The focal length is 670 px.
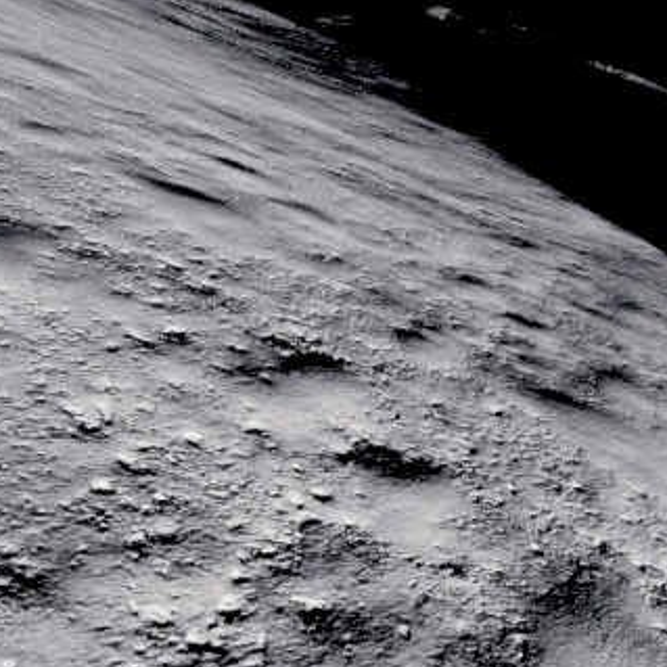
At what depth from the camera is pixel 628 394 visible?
256 inches

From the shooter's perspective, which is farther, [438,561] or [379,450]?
[379,450]

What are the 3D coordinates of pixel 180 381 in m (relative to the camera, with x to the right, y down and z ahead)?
(-0.76, 0.23, 3.79)

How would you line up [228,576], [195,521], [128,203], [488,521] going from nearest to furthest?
1. [228,576]
2. [195,521]
3. [488,521]
4. [128,203]

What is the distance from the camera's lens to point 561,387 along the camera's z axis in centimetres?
594

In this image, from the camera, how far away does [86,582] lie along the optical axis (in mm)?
2497

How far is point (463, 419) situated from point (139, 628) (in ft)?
8.95

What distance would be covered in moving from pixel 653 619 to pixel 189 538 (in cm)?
234

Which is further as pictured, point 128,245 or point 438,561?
point 128,245

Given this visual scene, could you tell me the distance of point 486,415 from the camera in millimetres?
4849

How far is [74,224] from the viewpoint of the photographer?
514 cm

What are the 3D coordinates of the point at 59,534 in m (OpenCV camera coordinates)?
(-0.91, 0.68, 2.64)

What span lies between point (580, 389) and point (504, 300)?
6.85ft

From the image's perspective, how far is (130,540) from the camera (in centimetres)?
272

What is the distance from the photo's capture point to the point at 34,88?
26.3 ft

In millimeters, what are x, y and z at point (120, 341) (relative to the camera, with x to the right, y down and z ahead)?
(-1107, 19, 3930)

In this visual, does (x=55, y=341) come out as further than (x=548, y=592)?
Yes

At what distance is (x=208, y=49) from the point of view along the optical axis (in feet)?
55.9

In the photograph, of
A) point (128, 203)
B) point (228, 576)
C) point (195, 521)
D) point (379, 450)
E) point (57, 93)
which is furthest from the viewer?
point (57, 93)

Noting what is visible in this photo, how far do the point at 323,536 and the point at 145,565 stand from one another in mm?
768

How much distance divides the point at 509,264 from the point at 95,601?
27.6ft

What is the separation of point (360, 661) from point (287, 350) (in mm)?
2345

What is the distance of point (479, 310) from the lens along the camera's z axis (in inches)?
281
